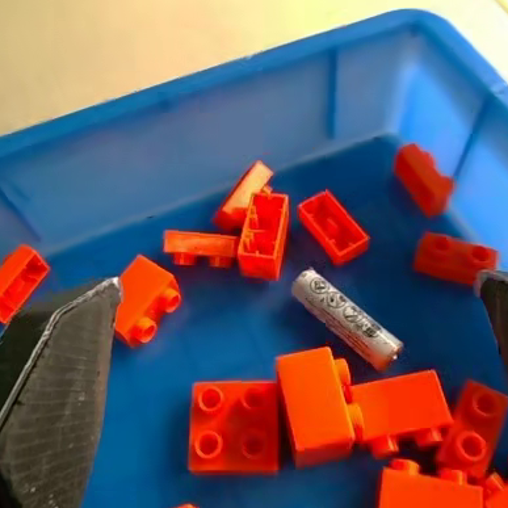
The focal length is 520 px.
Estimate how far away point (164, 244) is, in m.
0.230
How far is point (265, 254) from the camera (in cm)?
21.0
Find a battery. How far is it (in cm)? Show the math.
Position in the image: (348, 319)
Edges: (295, 279), (393, 359)
Apparent size = sqrt((393 - 295)^2 + (359 - 279)^2) = 127 px
True size ≈ 4.6 cm
Depth = focal length * true size / apparent size = 520 * 4.6 / 127 = 18.8 cm
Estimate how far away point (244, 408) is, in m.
0.178
